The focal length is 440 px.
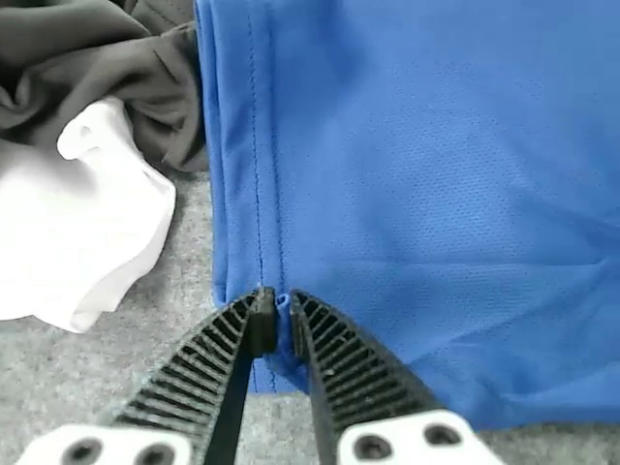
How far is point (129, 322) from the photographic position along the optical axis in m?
0.173

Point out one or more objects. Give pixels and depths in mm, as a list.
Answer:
- white shirt (78, 233): 164 mm
- dark shirt (88, 68): 153 mm

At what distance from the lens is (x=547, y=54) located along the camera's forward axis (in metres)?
0.146

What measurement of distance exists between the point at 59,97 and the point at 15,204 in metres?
0.042

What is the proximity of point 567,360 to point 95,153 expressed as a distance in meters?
0.173

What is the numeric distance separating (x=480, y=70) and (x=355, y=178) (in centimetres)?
5.6

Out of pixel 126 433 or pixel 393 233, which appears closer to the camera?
pixel 126 433

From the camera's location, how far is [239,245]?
0.506 ft

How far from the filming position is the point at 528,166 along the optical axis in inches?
5.66

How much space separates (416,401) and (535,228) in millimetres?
85

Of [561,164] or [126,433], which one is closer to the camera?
[126,433]

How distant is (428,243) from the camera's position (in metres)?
0.146

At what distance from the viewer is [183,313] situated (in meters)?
0.169

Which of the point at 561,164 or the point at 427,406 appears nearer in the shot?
the point at 427,406

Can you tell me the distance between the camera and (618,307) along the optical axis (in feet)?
0.446

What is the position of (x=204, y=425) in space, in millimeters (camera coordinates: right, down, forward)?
(-17, 36, 80)

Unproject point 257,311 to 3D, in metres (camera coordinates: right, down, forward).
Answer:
(-0.011, 0.022, 0.116)

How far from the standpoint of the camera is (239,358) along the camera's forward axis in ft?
0.342
